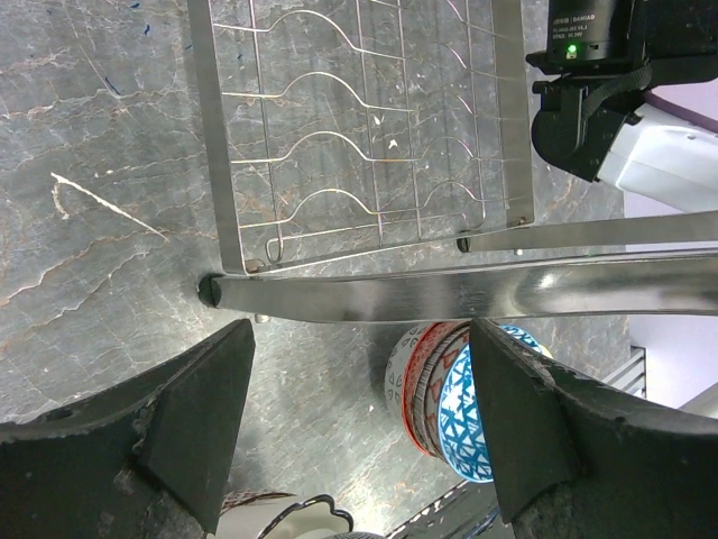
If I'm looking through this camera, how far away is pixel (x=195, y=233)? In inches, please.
11.1 in, roughly.
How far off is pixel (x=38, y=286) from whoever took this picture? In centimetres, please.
It's 23.2 cm away.
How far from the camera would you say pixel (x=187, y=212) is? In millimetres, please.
Roughly 279 mm.
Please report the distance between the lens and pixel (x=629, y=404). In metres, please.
About 0.076 m from the camera.
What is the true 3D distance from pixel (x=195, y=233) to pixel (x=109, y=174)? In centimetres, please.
I'd say 5.9 cm.
